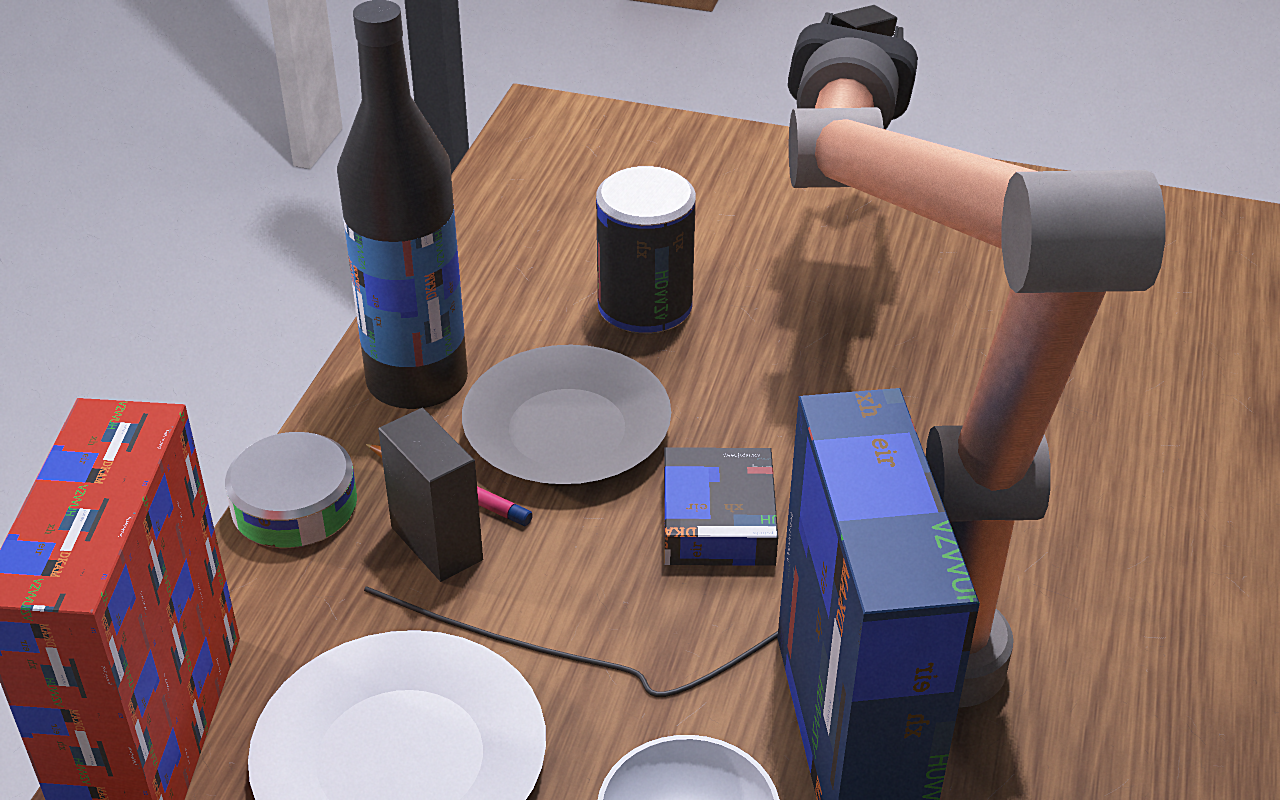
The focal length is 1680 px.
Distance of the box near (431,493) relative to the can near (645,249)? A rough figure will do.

29 centimetres.

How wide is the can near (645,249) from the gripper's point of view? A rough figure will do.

7 centimetres.

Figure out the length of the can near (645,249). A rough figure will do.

13 centimetres.

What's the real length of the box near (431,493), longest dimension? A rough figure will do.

11 centimetres.

